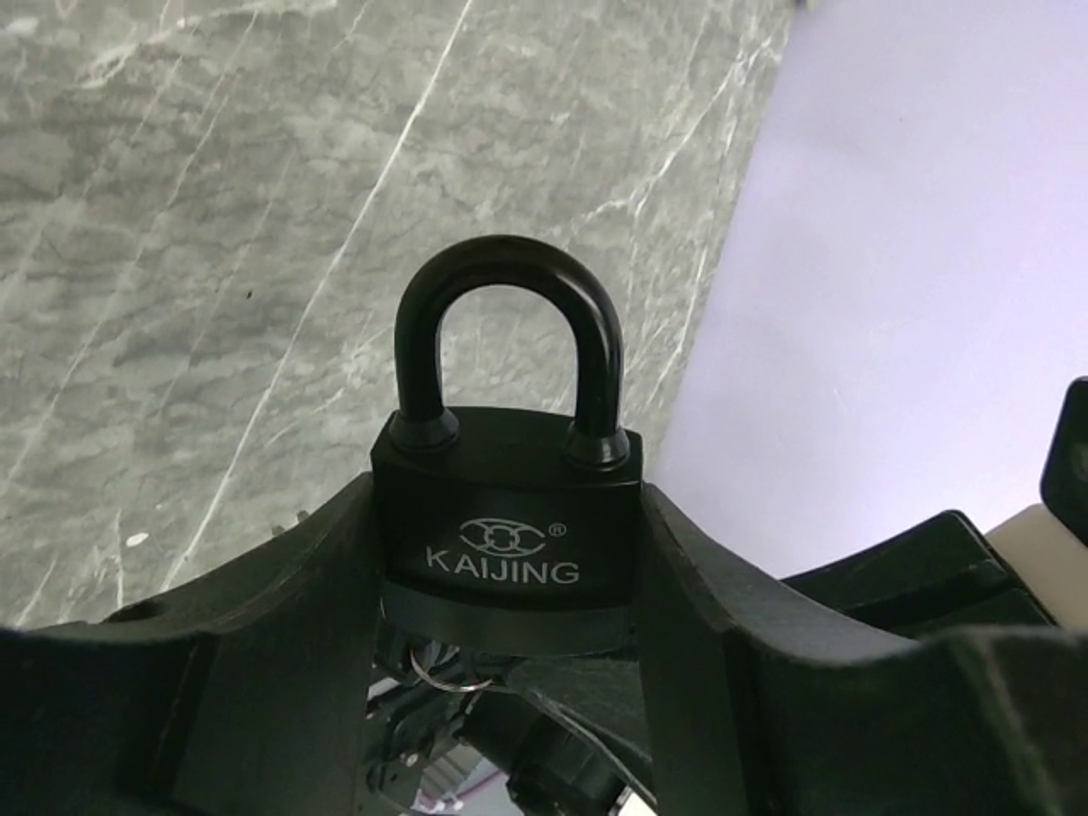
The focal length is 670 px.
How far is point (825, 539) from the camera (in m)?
0.652
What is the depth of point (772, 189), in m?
0.649
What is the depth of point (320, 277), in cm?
29.6
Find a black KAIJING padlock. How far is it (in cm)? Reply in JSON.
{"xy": [507, 509], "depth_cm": 12.5}
